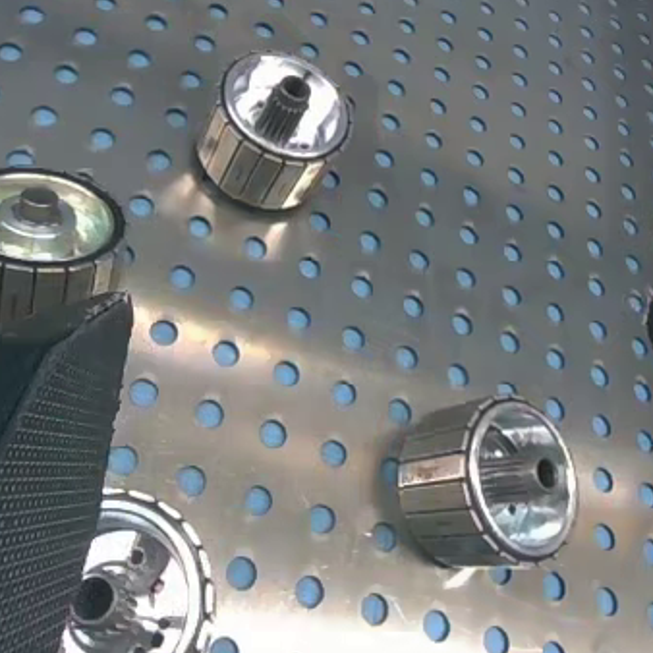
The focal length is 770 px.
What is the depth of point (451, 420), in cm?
20.8
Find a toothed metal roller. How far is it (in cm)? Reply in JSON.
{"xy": [485, 466], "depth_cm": 19.2}
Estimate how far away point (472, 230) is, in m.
0.283
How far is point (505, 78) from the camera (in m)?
0.335
